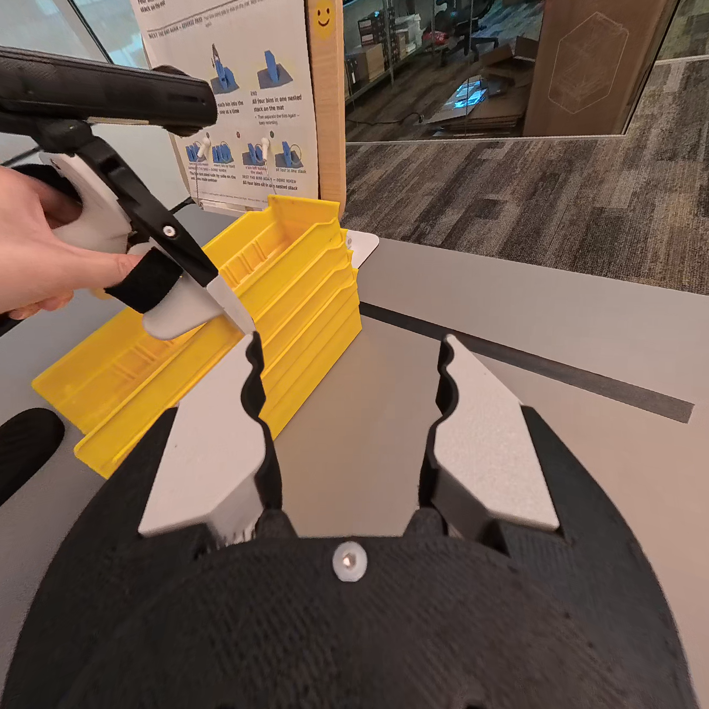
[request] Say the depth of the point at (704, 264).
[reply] 1183 mm
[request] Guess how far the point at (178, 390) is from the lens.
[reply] 218 mm
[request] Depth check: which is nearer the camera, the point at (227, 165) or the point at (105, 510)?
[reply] The point at (105, 510)
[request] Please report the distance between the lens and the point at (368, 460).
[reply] 318 mm
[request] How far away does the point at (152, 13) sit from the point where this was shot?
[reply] 360 mm
